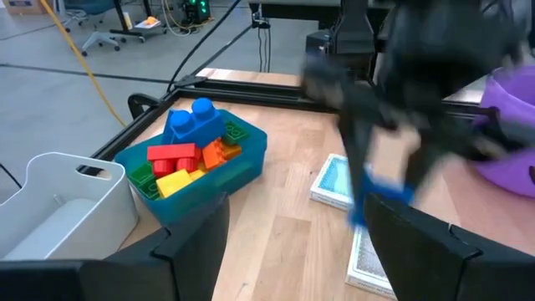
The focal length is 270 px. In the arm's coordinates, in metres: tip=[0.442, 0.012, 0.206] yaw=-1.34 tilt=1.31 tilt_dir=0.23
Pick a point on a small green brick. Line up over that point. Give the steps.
Small green brick: at (236, 134)
Spot straight below the gripper: below the picture
Offset right in the picture ≈ -0.061 m
Offset up in the picture ≈ 0.279 m
Picture right, in the arm's axes = (cos(yaw), sin(yaw)) = (cos(-1.34), sin(-1.34)) = (0.229, -0.973)
Picture up, in the arm's axes = (-sin(yaw), cos(yaw)) = (0.973, 0.229)
Move = offset right × picture right + offset up × picture up = -0.061 × (0.229, -0.973) + 0.279 × (0.973, 0.229) = (0.257, 0.123) m
Goal = tip + move = (0.442, 0.012) + (0.257, 0.123) = (0.699, 0.135) m
Length of the move = √(0.257² + 0.123²) = 0.285 m
Already lined up (within 0.02 m)? 0.285 ≥ 0.02, so no
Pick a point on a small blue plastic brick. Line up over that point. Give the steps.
Small blue plastic brick: at (197, 126)
Spot straight below the gripper: below the picture
Offset right in the picture ≈ -0.106 m
Offset up in the picture ≈ 0.239 m
Picture right, in the arm's axes = (cos(yaw), sin(yaw)) = (cos(-1.34), sin(-1.34)) = (0.229, -0.973)
Picture up, in the arm's axes = (-sin(yaw), cos(yaw)) = (0.973, 0.229)
Move = offset right × picture right + offset up × picture up = -0.106 × (0.229, -0.973) + 0.239 × (0.973, 0.229) = (0.208, 0.158) m
Goal = tip + move = (0.442, 0.012) + (0.208, 0.158) = (0.650, 0.170) m
Length of the move = √(0.208² + 0.158²) = 0.261 m
Already lined up (within 0.02 m)? 0.261 ≥ 0.02, so no
